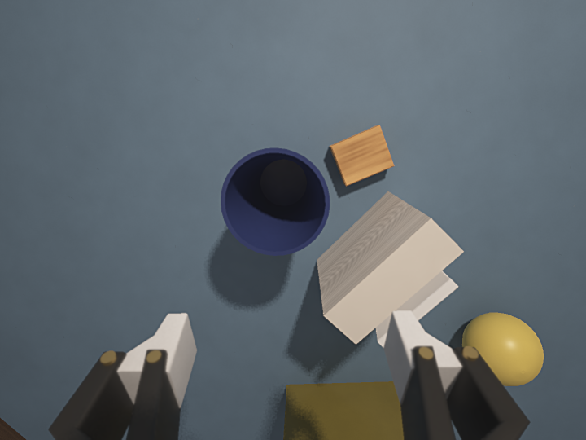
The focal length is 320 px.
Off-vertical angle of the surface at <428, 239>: 90 deg
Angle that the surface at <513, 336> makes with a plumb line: 38 deg
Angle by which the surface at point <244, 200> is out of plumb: 6 deg
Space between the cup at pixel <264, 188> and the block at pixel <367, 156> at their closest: 0.026m
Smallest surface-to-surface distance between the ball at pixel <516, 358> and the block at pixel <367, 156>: 0.174m
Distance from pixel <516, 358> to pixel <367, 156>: 0.220m
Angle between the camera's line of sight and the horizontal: 76 deg
